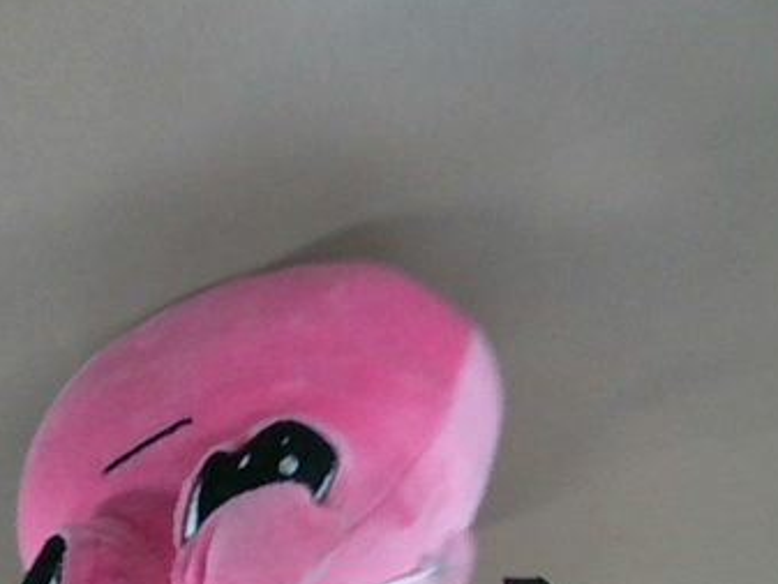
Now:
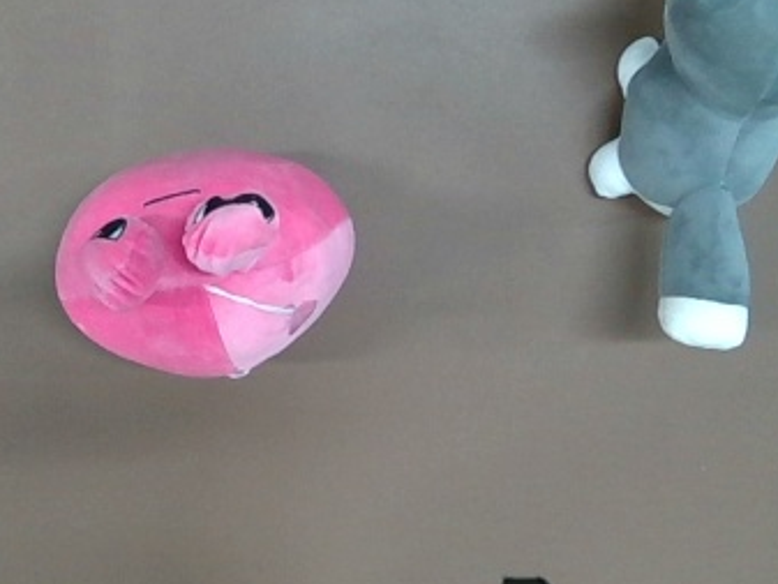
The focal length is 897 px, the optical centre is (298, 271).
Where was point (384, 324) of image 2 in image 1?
[575, 443]
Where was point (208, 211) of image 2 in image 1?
[204, 509]
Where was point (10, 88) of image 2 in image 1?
out of view
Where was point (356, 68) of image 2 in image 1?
[398, 62]
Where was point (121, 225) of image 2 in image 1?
[55, 569]
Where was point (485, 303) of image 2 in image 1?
[733, 362]
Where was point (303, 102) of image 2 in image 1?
[331, 147]
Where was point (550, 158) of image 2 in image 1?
[776, 94]
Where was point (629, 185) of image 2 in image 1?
out of view
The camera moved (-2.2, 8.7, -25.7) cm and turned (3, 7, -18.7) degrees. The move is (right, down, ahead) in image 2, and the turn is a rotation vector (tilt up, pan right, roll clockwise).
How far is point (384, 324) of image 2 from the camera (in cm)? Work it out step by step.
Match in image 1: (575, 443)
Lens distortion: small
Corrected for the turn = (575, 443) rotated by (-3, -7, 18.7) degrees = (388, 548)
Disparity in y = 548 - 324 = 224 px
Pixels from centre = 548 - 271 = 277 px
Depth = (focal length * move down - pixels from centre * move ahead) / disparity = (897 * 8.7 - 277 * (-25.7)) / 224 = (7803.9 - (-7118.9)) / 224 = 14922.8 / 224 = 66.6 cm
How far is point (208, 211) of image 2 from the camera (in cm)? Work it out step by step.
Match in image 1: (204, 509)
Lens distortion: small
Corrected for the turn = (204, 509) rotated by (-3, -7, 18.7) degrees = (8, 503)
Disparity in y = 503 - 211 = 292 px
Pixels from centre = 503 - 271 = 232 px
Depth = (focal length * move down - pixels from centre * move ahead) / disparity = (897 * 8.7 - 232 * (-25.7)) / 292 = (7803.9 - (-5962.4)) / 292 = 13766.3 / 292 = 47.1 cm
